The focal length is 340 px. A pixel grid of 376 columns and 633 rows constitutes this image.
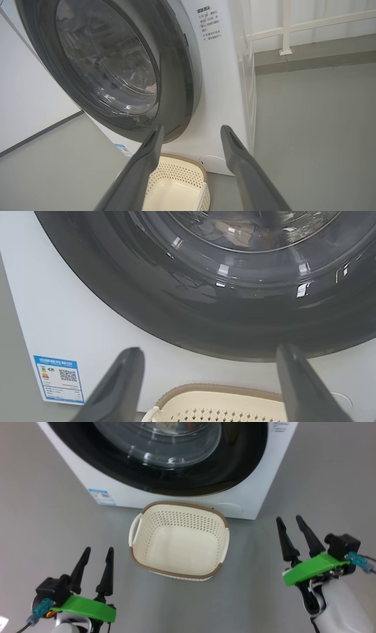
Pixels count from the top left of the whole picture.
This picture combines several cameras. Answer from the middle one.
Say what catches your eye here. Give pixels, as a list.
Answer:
- clothes (239,233)

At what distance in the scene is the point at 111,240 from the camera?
35.3 cm

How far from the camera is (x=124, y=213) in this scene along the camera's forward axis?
1.152 ft

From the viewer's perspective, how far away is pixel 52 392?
22.40 inches

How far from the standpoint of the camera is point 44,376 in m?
0.544

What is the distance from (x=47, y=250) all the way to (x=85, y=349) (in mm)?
159

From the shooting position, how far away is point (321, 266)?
0.376 m

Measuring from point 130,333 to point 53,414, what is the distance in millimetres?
236

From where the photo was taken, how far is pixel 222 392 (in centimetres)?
49.3

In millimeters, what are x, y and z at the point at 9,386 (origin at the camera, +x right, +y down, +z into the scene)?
(-315, 124, 623)

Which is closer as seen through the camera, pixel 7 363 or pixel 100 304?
pixel 100 304

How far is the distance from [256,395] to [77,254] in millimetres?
315

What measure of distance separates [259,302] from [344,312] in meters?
0.097

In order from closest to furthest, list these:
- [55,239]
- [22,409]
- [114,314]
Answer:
[55,239], [114,314], [22,409]

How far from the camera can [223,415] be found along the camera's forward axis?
514mm

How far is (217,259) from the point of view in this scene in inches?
15.46

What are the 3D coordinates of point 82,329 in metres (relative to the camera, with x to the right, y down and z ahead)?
(-0.142, 0.018, 0.470)

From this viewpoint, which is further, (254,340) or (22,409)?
(22,409)
